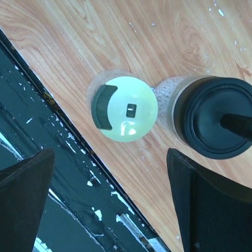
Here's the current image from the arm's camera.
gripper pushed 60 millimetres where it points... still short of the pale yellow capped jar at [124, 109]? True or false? false
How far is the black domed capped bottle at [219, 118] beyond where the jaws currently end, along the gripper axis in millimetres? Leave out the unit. 26
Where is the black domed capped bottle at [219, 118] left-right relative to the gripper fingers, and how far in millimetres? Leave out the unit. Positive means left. -78
